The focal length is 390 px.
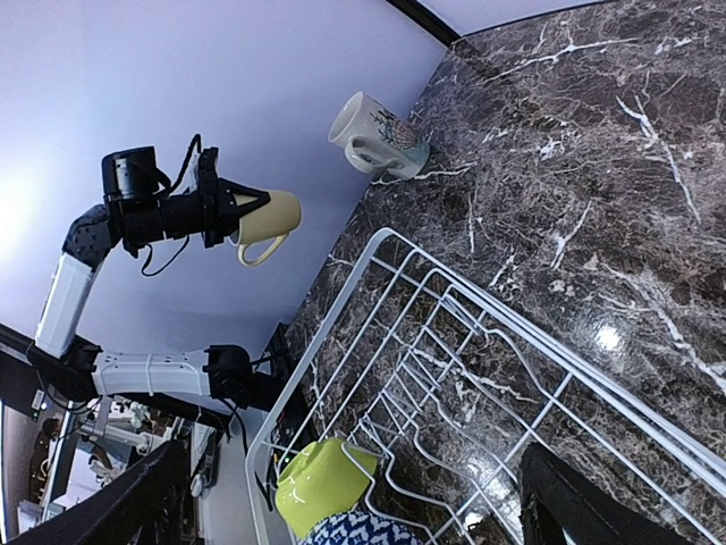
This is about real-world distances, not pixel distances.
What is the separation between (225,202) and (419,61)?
0.52 meters

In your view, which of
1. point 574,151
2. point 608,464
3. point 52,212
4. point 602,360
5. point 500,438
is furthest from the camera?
point 52,212

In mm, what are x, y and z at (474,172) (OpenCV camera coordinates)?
(153, -127, 460)

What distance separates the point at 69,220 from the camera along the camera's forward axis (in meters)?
0.62

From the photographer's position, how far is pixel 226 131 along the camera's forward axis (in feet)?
2.18

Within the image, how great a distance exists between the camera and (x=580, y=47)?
362mm

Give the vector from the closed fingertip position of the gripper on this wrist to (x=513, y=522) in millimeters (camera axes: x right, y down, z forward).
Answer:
(120, 135, 140)

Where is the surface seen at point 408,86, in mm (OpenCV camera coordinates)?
(117, -386, 737)

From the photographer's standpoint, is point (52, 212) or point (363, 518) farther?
point (52, 212)

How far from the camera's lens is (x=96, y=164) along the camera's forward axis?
60.1 cm

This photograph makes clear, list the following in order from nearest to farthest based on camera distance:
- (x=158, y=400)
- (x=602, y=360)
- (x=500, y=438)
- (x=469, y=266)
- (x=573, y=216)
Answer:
(x=602, y=360) → (x=500, y=438) → (x=573, y=216) → (x=469, y=266) → (x=158, y=400)

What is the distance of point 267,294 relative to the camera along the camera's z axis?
0.79 metres

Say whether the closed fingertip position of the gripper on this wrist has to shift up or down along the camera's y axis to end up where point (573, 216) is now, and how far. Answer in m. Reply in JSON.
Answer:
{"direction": "up", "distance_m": 0.103}

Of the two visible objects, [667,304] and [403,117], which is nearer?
[667,304]

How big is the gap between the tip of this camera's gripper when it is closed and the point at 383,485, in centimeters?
32.3

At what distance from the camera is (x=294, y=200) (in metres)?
0.57

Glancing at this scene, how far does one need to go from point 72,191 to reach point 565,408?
81.5 cm

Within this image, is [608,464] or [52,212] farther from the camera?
[52,212]

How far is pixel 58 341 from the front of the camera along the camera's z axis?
45.0 centimetres

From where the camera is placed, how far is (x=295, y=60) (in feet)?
2.16

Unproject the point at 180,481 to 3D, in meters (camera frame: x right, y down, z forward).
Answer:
(-0.046, 0.056, 0.088)

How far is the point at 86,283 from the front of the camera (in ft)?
1.46

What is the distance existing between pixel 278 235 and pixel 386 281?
171 mm

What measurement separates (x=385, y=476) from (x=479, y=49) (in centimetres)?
65.7

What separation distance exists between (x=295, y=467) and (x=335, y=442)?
47 mm

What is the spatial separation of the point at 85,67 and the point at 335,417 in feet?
2.44

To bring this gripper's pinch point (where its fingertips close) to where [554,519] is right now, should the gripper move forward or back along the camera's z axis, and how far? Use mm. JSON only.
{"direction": "back", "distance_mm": 17}
